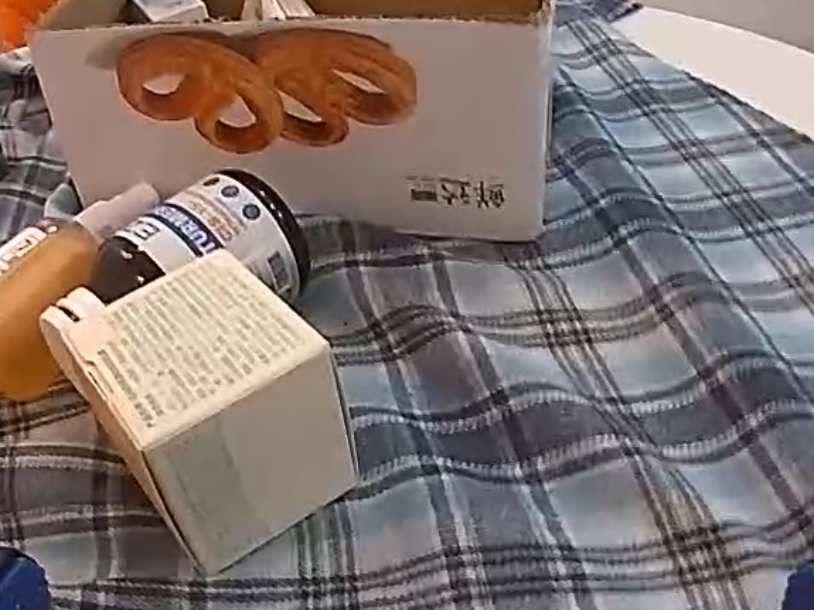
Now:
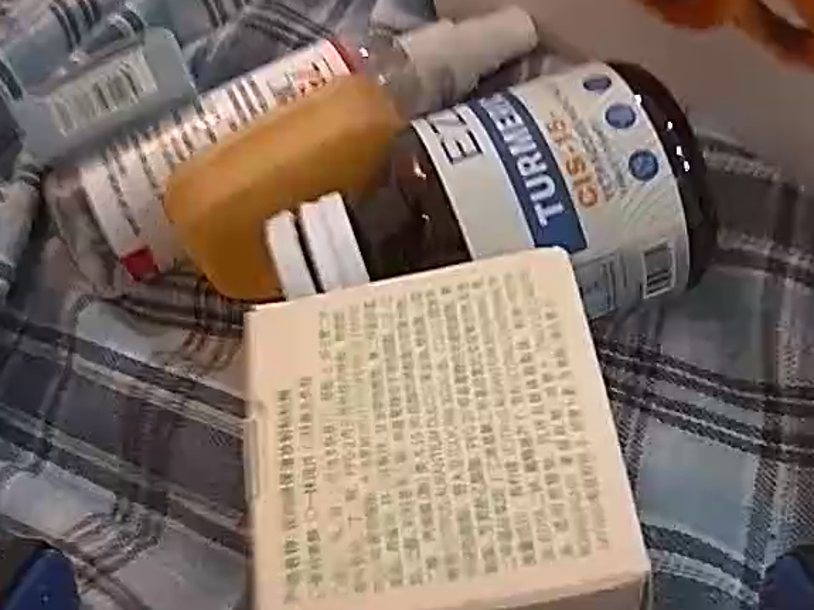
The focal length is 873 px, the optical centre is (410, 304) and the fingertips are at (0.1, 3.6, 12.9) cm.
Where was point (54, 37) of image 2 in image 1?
out of view
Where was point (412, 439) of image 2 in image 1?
[181, 340]
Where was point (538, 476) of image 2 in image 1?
[254, 329]
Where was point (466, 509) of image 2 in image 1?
[224, 355]
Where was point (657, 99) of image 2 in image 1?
[249, 180]
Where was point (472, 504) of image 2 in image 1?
[225, 352]
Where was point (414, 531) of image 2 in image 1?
[201, 374]
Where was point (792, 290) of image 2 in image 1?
[365, 271]
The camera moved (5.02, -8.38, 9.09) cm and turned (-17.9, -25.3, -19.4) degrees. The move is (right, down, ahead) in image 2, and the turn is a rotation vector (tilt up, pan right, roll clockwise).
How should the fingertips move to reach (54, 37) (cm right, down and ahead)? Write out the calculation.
Match in image 1: out of view, so can't triangulate
Depth by eye ≈ 29.3 cm
Right of the camera ≈ -13.2 cm
Down from the camera ≈ -9.9 cm
Offset = (right, down, depth) - fingertips = (-13.2, -9.9, 29.3) - (0.1, 3.6, 12.9) = (-13.3, -13.5, 16.4) cm
Between the fingers? no
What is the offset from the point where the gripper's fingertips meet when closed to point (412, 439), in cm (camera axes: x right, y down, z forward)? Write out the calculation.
Match in image 1: (181, 340)
Lens distortion: small
With the camera's turn undone = (181, 340) rotated by (17.9, 25.3, 19.4) degrees = (617, 49)
Disparity in y = 49 - 439 = -390 px
Pixels from centre = 49 - 304 = -255 px
Depth = (focal length × move down - pixels from centre × move ahead) / disparity = (873 × (-8.38) - (-255) × 9.09) / (-390) = (-7315.74 - (-2317.95)) / (-390) = -4997.79 / (-390) = 12.8 cm
Right of the camera = (x - centre x) × depth / focal length = (412 - 410) × 12.8 / 873 = 0.0 cm
Down from the camera = (y - centre y) × depth / focal length = (439 - 304) × 12.8 / 873 = 2.0 cm
Offset = (right, down, depth) - fingertips = (0.0, 2.0, 12.8) - (0.1, 3.6, 12.9) = (-0.1, -1.6, -0.1) cm
Between the fingers? maybe
